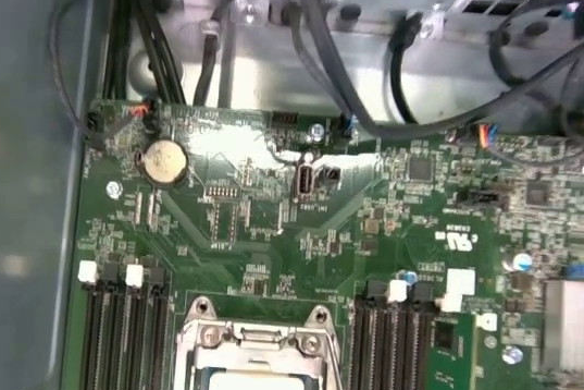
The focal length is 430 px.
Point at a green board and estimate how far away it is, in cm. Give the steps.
Position in the image: (430, 211)
Edges: (70, 301), (539, 346)
Apparent size = sqrt((539 - 70)^2 + (346 - 301)^2) = 471 px
Actual size: about 22.3 cm
Depth = focal length * actual size / apparent size = 430 * 22.3 / 471 = 20.4 cm
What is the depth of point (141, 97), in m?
0.225
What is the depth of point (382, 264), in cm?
20.5
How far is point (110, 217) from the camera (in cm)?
20.5
